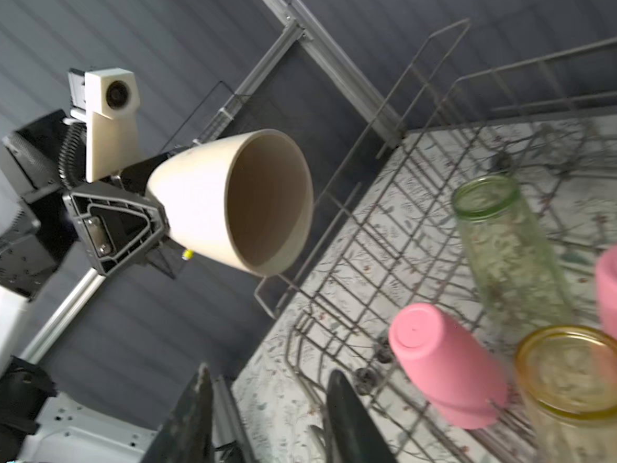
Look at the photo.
**Question:** Given the gripper's current pointing direction, how far ahead of the fingertips is the pink cup @ (448, 365)?
(a) 153 mm (b) 95 mm (c) 248 mm
**Answer:** (a)

**Question:** Work out how far left or right the pink cup @ (448, 365) is from the claw.
(a) right 167 mm (b) left 167 mm
**Answer:** (a)

